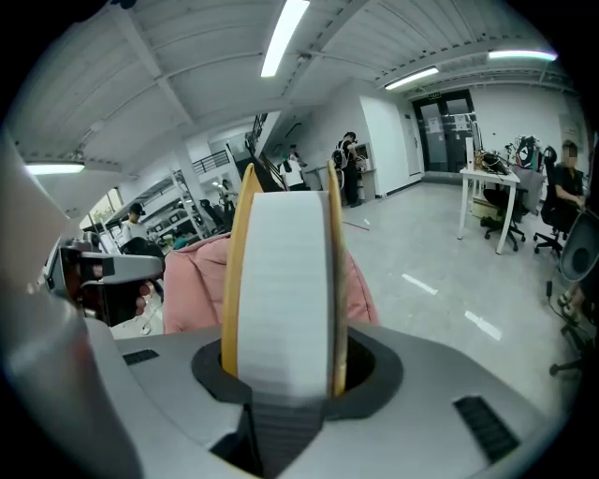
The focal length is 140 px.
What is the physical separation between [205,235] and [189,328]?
2578 millimetres

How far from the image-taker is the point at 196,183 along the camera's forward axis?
7.464 ft

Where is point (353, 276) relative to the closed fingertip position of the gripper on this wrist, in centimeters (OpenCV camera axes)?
(12.9, 2.1, 20.1)

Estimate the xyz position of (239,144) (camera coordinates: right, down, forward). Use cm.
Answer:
(-208.2, -343.9, 405.3)

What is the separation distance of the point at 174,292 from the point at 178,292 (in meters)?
0.01

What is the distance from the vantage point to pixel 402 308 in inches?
32.98

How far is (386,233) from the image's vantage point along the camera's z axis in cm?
173.7

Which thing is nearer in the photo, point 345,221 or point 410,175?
point 345,221

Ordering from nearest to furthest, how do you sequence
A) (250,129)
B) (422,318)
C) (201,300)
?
(201,300), (422,318), (250,129)

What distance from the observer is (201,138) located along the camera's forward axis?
3288 millimetres

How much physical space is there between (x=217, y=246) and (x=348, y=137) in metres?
2.99

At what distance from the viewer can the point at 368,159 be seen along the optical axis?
2601 millimetres

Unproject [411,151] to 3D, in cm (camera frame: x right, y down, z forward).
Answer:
(306.9, -256.5, 285.6)

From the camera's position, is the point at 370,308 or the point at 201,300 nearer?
the point at 370,308

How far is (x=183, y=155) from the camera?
2.00m

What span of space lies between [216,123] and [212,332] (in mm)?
3415

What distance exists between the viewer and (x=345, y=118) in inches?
99.14

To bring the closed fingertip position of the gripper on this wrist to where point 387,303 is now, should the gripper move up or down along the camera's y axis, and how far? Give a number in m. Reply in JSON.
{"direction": "down", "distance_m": 0.397}

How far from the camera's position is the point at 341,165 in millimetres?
2536

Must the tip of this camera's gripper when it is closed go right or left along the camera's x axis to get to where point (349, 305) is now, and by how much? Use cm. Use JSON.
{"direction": "right", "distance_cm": 11.7}

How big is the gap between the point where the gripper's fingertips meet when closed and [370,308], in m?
0.24

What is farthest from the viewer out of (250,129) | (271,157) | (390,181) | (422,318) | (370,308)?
(271,157)

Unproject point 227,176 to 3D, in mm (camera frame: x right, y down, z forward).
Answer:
(-2459, -2332, 4269)

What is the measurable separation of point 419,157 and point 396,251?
156.10 inches

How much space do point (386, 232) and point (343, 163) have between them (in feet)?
5.37

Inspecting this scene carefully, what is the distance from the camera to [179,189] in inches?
72.24

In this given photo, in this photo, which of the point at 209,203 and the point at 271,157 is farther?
the point at 271,157
